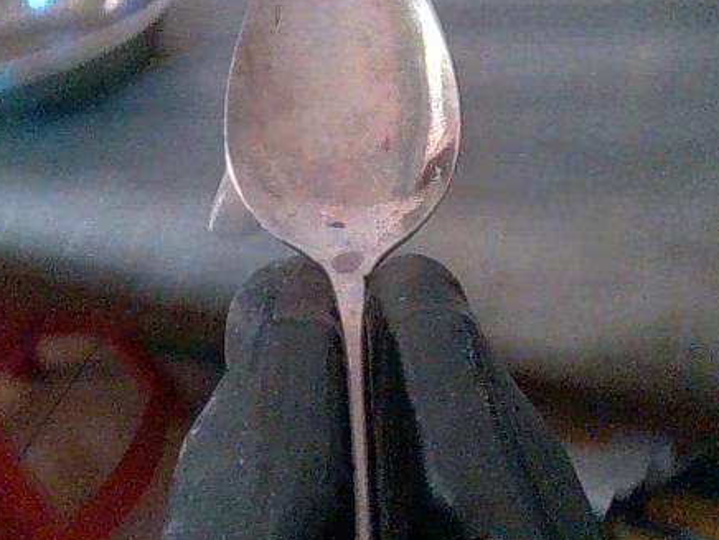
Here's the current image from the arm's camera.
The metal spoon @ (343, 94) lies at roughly 4.9 inches from the camera.
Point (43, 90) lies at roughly 8.7 inches from the camera.
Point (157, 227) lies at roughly 7.1 inches from the camera.
